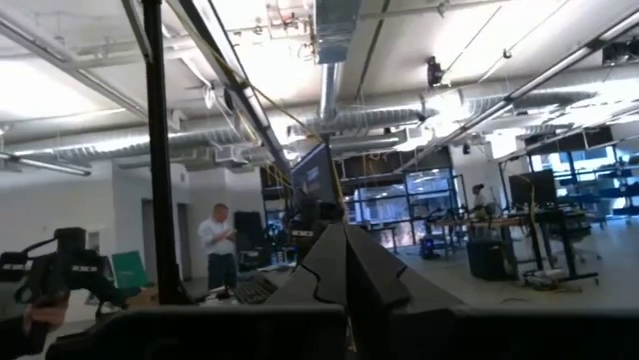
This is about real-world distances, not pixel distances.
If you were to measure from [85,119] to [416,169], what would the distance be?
4.955m

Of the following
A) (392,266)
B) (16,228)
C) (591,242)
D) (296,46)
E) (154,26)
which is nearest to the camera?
(392,266)

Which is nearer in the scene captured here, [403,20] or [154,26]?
[154,26]

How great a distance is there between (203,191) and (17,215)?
242.2 centimetres

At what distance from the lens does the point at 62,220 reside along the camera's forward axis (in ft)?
14.925

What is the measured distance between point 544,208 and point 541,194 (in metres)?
0.179

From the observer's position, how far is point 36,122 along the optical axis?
4031 millimetres

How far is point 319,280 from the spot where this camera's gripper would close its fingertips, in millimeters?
43

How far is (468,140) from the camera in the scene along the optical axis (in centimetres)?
554.8

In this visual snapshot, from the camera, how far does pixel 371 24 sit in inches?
127.73

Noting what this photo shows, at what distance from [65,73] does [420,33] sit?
363.2cm

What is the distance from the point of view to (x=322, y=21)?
254.2cm

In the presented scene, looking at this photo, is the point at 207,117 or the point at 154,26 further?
the point at 207,117

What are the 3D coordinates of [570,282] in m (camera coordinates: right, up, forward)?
(2.964, -1.159, 3.745)

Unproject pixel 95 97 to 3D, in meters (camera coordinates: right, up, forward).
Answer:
(-2.516, 0.970, 3.656)

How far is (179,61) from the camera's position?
10.778ft

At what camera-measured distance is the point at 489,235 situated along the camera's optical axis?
15.635 ft

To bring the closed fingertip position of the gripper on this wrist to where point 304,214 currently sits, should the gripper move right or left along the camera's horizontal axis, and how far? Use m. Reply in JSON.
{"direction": "left", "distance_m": 0.041}

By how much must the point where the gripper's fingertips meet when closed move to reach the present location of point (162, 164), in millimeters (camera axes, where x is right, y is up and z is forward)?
(-382, 63, 669)

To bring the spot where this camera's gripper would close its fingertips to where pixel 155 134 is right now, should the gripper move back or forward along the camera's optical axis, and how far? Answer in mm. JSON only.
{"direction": "forward", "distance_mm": 678}

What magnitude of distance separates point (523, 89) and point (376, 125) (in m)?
1.906

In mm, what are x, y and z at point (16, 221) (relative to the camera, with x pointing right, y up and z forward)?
(-4071, -521, 4360)

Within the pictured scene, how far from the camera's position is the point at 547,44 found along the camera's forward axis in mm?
3792

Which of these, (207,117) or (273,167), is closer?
(207,117)

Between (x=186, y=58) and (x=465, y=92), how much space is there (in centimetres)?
362.1

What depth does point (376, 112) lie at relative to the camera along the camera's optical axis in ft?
15.279

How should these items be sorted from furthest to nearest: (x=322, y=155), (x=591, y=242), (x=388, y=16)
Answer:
(x=591, y=242) → (x=388, y=16) → (x=322, y=155)
